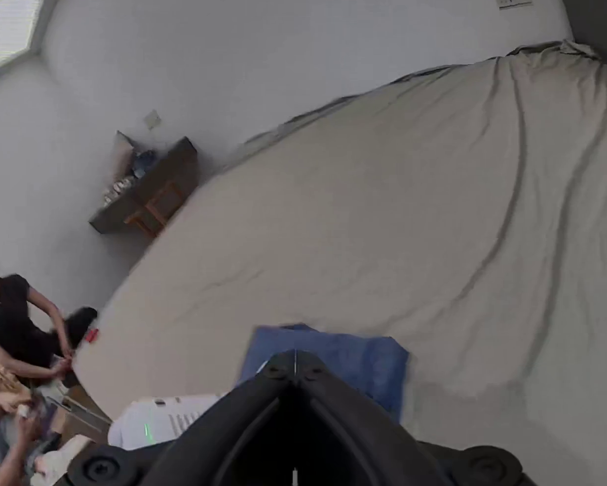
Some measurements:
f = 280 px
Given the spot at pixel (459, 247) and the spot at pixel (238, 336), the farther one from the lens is the spot at pixel (238, 336).
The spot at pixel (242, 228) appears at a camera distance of 78.8 centimeters.
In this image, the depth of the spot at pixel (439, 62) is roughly 99.6 centimeters.
